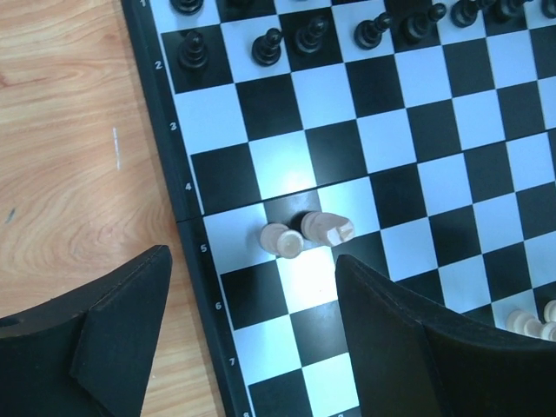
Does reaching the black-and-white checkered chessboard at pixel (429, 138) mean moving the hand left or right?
right
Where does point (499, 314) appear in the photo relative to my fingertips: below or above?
below
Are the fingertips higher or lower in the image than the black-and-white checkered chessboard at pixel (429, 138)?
lower
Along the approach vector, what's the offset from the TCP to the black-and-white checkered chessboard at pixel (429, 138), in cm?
9.3 centimetres
